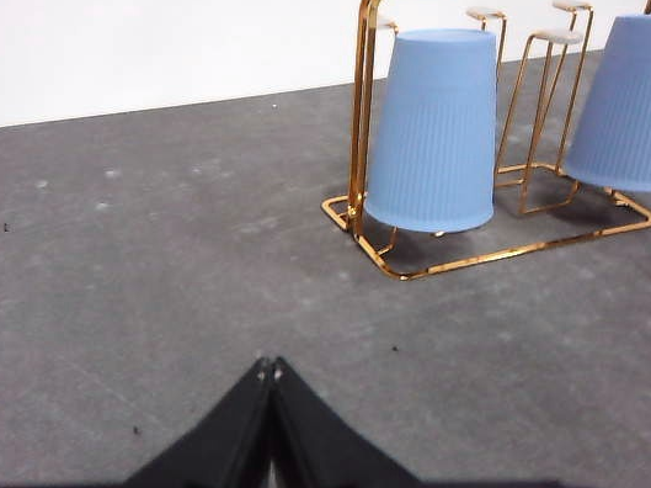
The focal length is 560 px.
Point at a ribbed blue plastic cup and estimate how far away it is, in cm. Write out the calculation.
Pixel: (431, 163)
Edge pixels: (377, 128), (493, 131)
Size in pixels = sqrt((493 - 377)^2 + (131 - 128)^2) = 116 px
Real size: about 6.6 cm
Depth = focal length * real size / size in pixels = 560 * 6.6 / 116 = 31.9 cm
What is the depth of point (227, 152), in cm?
57.7
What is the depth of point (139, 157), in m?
0.572
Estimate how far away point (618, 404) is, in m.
0.275
